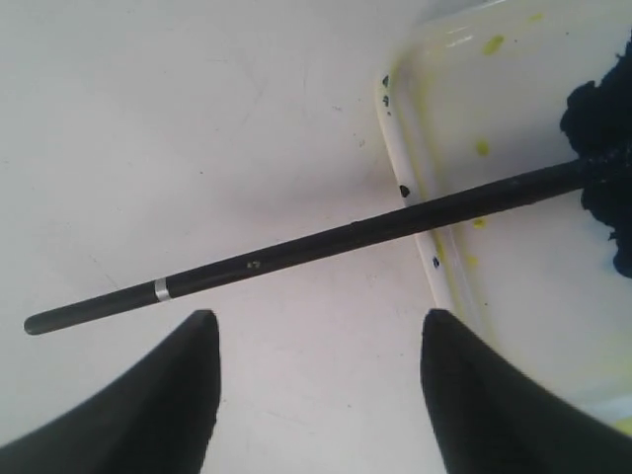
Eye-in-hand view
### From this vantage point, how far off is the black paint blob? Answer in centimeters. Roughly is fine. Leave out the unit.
22

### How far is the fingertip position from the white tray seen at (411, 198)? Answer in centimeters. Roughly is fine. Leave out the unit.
11

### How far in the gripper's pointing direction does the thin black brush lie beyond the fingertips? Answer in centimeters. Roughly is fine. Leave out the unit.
8

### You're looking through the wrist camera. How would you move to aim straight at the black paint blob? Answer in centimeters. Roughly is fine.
right by 13; up by 2

